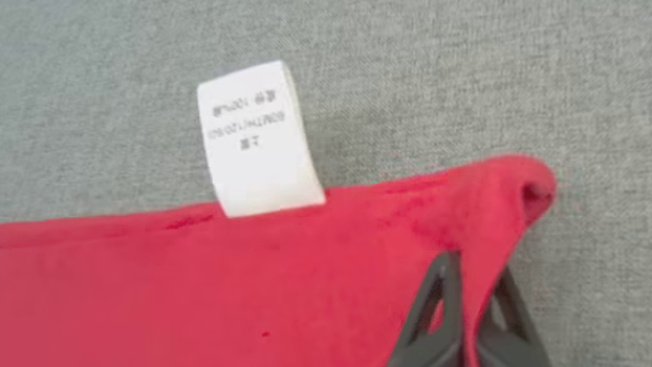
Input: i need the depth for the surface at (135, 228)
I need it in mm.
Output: 171
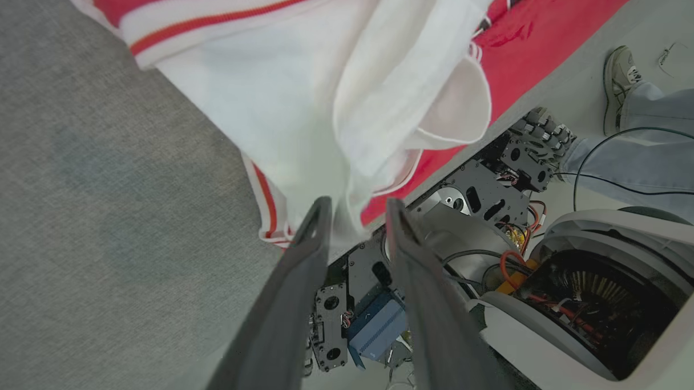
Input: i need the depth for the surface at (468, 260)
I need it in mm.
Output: 362
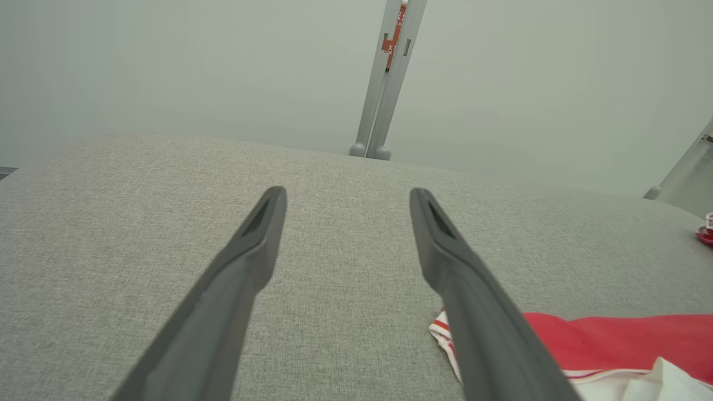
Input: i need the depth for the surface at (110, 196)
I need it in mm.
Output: 283
